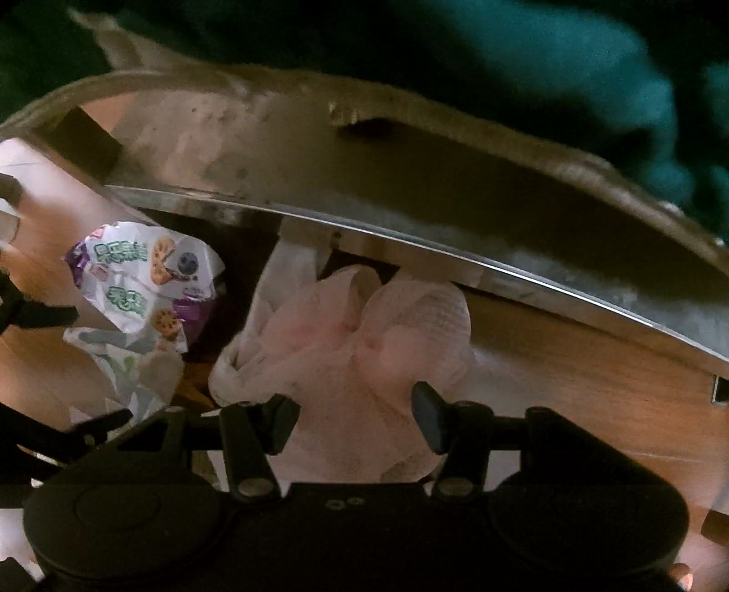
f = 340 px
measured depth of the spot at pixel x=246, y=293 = 0.238 m
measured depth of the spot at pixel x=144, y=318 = 0.239 m
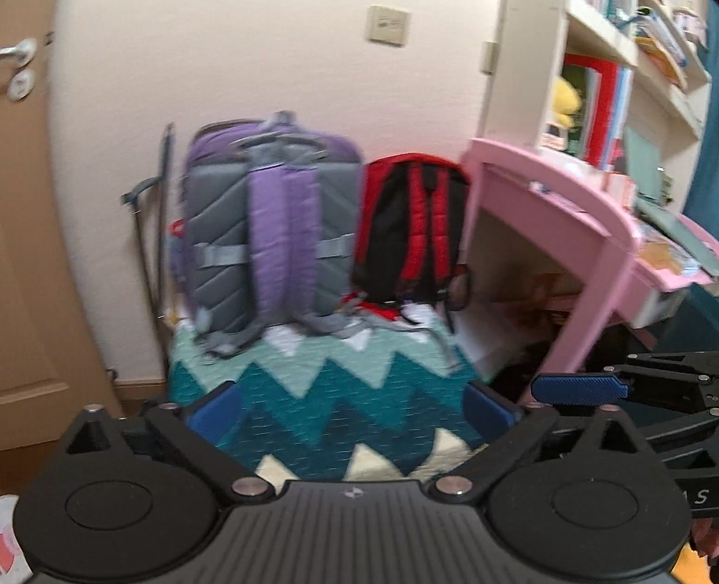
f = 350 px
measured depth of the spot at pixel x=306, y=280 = 0.588 m
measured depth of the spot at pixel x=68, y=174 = 0.497 m
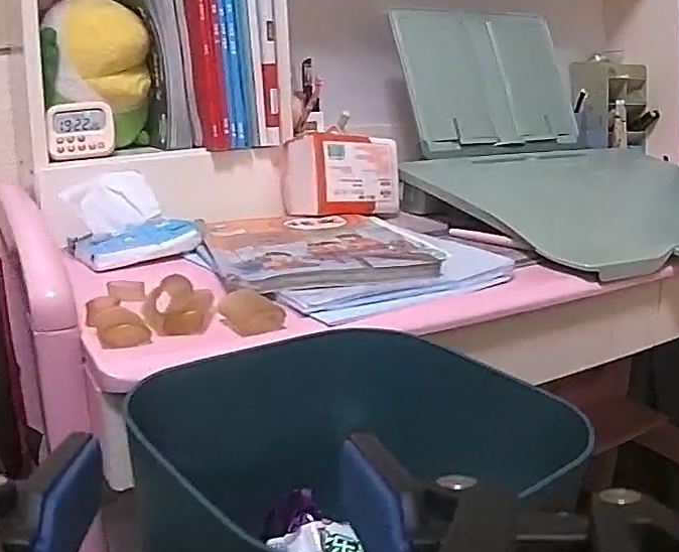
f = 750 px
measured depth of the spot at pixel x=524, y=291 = 0.625 m
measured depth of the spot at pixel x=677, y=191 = 0.912 m
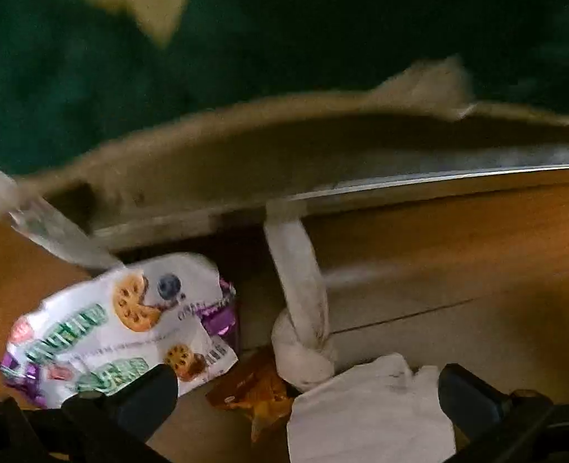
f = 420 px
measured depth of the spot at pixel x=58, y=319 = 0.249 m
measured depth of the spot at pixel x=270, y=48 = 0.091 m
